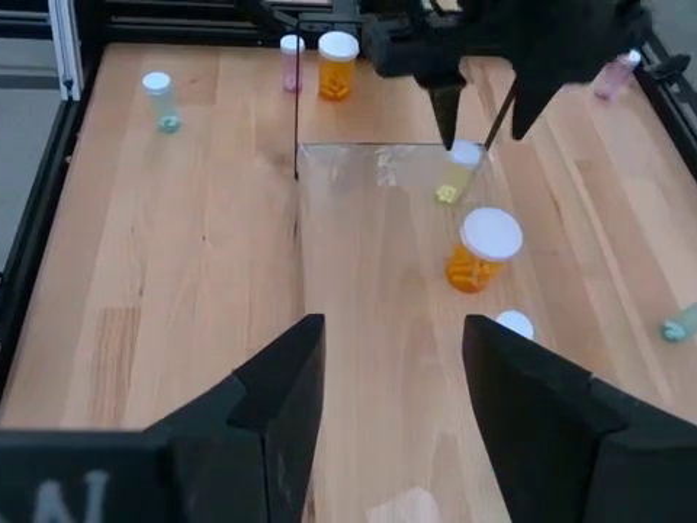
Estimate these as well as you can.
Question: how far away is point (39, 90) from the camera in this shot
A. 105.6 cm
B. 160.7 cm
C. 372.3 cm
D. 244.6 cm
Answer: B.

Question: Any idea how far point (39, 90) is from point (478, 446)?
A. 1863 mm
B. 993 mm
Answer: A.

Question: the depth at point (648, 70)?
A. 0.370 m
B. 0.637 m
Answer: B.

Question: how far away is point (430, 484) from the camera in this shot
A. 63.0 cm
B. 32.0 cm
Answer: B.

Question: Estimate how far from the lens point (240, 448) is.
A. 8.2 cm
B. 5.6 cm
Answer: B.

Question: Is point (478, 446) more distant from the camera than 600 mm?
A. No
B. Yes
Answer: A.

